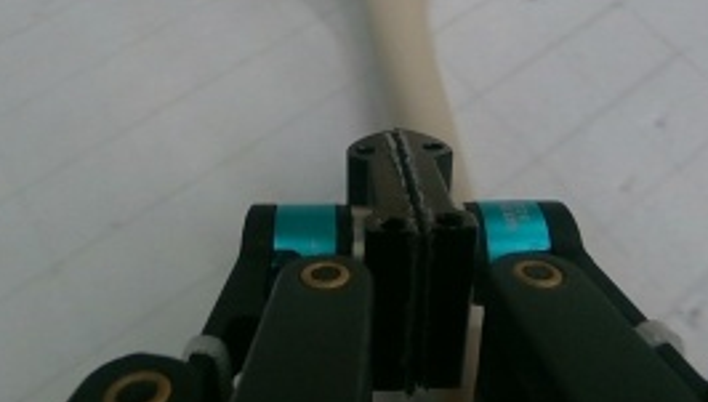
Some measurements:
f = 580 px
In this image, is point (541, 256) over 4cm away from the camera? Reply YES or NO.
YES.
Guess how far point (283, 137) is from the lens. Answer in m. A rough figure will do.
0.13m.
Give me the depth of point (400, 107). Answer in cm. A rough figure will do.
13cm.
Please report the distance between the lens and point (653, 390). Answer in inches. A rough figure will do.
2in.
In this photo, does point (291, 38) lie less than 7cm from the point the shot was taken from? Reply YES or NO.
NO.
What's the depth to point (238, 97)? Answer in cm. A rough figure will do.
13cm.
